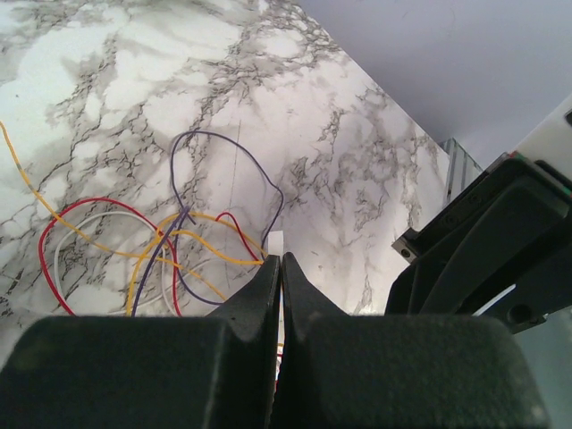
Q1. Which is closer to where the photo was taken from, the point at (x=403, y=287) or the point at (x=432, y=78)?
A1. point at (x=403, y=287)

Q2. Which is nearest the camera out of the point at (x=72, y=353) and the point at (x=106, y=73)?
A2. point at (x=72, y=353)

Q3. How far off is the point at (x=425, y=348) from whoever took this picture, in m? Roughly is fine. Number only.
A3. 0.03

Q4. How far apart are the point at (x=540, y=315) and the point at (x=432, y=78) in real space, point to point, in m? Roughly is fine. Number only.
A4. 0.61

